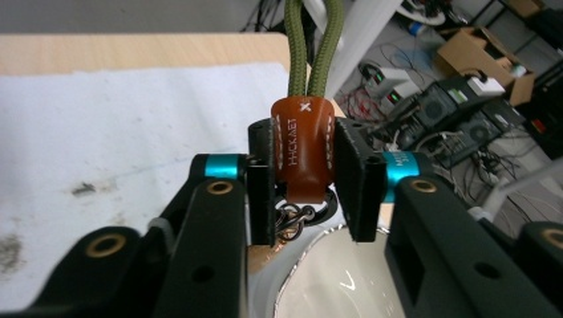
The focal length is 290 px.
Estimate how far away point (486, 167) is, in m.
1.60
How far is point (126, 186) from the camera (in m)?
0.26
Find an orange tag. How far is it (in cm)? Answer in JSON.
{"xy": [302, 113], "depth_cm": 10.1}
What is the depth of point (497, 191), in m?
1.46
